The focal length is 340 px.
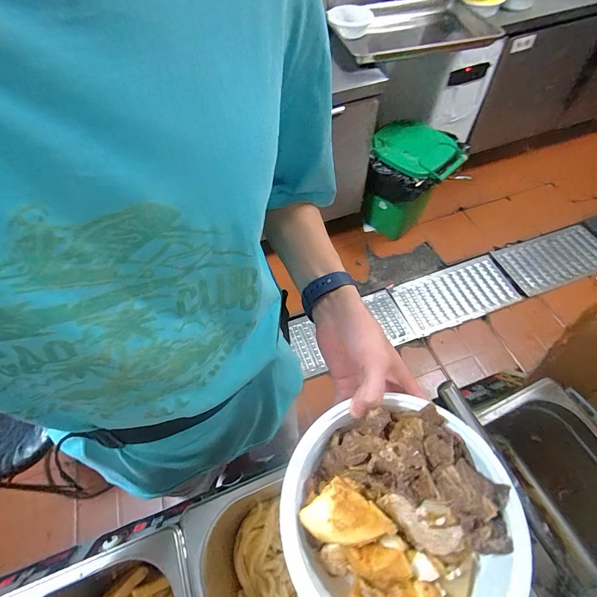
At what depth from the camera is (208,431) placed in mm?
394

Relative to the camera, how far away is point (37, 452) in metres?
0.907

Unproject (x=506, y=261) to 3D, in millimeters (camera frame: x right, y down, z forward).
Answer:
(1100, -194, 1783)

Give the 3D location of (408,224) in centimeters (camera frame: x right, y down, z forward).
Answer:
(57.6, -39.0, 177.7)

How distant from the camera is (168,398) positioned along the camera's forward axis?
29.1 centimetres

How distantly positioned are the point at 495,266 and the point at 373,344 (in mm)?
1794

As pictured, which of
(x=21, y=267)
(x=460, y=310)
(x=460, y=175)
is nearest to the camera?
(x=21, y=267)

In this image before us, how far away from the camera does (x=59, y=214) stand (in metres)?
0.174

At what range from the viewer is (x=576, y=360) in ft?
1.386

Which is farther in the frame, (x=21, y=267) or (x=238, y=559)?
(x=238, y=559)

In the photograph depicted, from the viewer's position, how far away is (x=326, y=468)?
0.292 metres

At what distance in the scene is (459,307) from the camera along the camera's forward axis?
1.677 meters

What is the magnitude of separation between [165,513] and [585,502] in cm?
55.0

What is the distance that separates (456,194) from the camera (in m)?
2.035

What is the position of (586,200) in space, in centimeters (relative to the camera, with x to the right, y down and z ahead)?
(164.8, -56.2, 193.4)

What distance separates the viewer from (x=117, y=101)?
16.5 centimetres

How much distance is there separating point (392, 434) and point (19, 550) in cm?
156.2

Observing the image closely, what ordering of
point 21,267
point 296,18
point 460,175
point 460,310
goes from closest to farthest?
1. point 21,267
2. point 296,18
3. point 460,310
4. point 460,175

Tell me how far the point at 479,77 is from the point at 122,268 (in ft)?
5.912

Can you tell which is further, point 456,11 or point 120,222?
point 456,11

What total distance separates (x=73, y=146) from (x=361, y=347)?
0.240 metres

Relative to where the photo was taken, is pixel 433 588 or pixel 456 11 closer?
pixel 433 588

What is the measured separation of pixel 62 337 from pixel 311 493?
217 millimetres
